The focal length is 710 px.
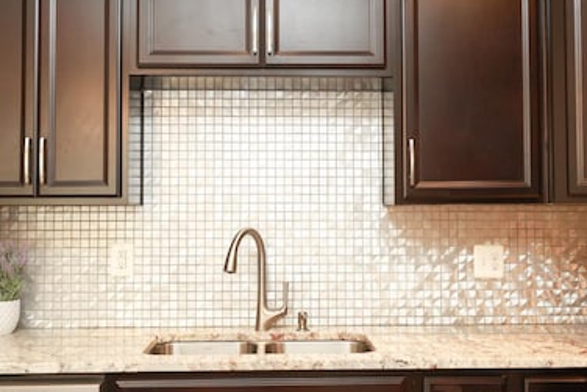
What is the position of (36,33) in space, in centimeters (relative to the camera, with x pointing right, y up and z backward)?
(-84, 53, -233)

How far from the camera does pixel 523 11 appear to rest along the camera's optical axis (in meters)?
2.39

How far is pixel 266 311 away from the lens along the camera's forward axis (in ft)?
8.46

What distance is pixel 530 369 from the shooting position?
2.10 metres

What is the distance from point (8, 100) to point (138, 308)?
88cm

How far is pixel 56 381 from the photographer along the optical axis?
2.07 metres

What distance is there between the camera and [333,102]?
2692 mm

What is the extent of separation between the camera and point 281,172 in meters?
2.68

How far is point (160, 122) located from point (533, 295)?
5.12 feet

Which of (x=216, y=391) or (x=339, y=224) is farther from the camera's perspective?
(x=339, y=224)

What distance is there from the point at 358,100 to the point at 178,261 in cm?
91

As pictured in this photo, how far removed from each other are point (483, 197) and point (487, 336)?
481mm

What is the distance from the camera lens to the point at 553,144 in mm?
2361

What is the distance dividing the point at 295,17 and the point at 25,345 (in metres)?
1.39

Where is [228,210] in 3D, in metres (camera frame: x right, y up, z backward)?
(-0.24, -0.05, -2.68)

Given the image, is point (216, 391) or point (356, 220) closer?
point (216, 391)

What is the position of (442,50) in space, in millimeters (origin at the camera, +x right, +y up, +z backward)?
(502, 489, -2376)

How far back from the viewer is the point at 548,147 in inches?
93.4

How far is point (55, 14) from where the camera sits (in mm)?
2337

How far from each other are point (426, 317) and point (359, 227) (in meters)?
0.42
